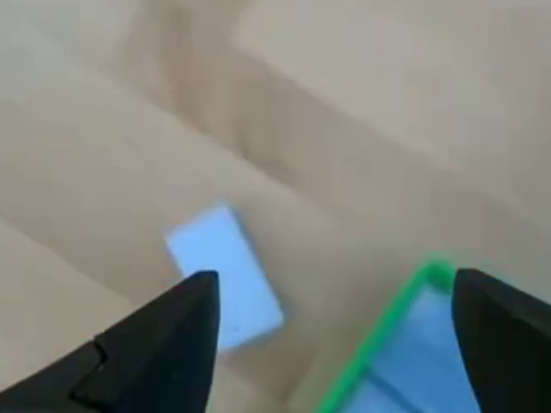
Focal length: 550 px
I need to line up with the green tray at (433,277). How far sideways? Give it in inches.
1.8in right to line up with the green tray at (433,277).

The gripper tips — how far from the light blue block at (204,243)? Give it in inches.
It's 6.4in.

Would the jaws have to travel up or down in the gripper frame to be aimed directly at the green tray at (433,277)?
In the end effector's frame, the vertical direction toward the green tray at (433,277) is down.

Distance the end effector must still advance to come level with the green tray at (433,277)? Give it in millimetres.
The green tray at (433,277) is 97mm ahead.

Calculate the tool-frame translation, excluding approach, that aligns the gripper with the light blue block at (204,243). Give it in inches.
The in-plane displacement from the gripper axis to the light blue block at (204,243) amounts to 2.0in left and 2.2in down.

